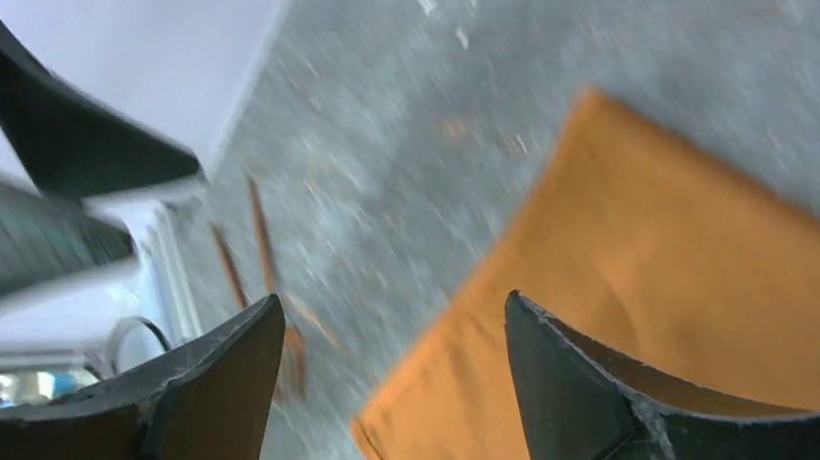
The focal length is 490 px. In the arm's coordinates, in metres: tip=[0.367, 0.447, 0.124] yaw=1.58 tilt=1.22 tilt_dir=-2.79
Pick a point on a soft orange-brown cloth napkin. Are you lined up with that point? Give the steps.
Soft orange-brown cloth napkin: at (677, 263)
Where the gripper would land if lowered vertically: (557, 320)
Gap right in the image ≈ 0.053 m
Gap up in the image ≈ 0.021 m
Image right, in the arm's axes = (cos(yaw), sin(yaw)) = (cos(1.58), sin(1.58)) = (-0.009, 1.000)
Image up, in the arm's axes = (-sin(yaw), cos(yaw)) = (-1.000, -0.009)
Move = gap right * image right + gap up * image up = 0.053 * (-0.009, 1.000) + 0.021 * (-1.000, -0.009) = (-0.021, 0.053) m
Goal = tip + move = (0.367, 0.447) + (-0.021, 0.053) = (0.346, 0.500) m
Distance to move = sqrt((-0.021)^2 + 0.053^2) = 0.057 m
Lined up (within 0.02 m)? 0.057 >= 0.02, so no
